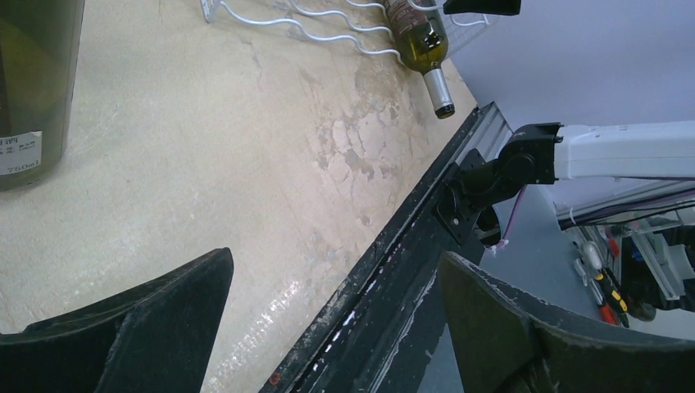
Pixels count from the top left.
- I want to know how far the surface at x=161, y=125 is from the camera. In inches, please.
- 11.4 inches
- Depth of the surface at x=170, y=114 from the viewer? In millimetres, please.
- 297 millimetres
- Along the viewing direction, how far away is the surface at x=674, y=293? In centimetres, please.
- 116.5 centimetres
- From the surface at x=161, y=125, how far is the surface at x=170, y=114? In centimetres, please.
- 1.4 centimetres
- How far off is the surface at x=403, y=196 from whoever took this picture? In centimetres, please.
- 46.5 centimetres
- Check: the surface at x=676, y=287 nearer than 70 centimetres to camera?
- nope
